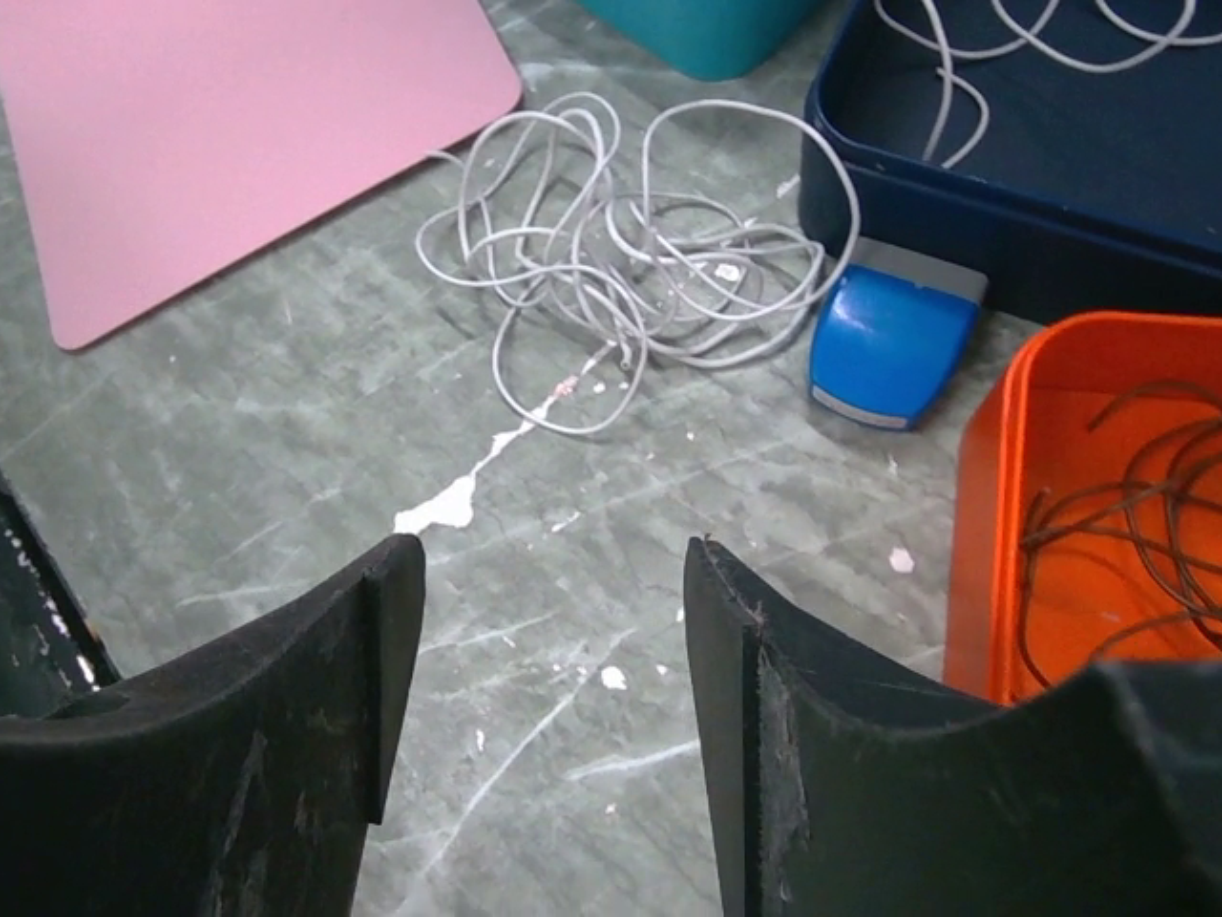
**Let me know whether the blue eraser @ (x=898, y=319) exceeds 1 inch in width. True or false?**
True.

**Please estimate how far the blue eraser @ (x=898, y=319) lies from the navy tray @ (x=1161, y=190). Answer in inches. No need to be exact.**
4 inches.

